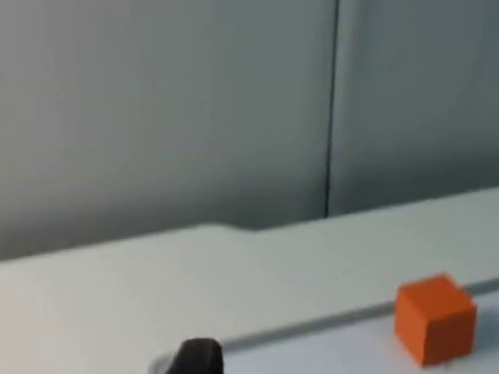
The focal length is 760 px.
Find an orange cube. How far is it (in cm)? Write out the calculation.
Position in the image: (435, 311)
Opposite edges: (424, 280), (446, 361)
Span in the image = √((446 − 424)² + (361 − 280)²) = 84 px
True span ≈ 4.8 cm
Depth = focal length × true span ÷ span in the image = 760 × 4.8 ÷ 84 = 43.4 cm
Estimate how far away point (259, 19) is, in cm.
56.4
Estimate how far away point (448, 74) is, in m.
0.65
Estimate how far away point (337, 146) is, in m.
0.65
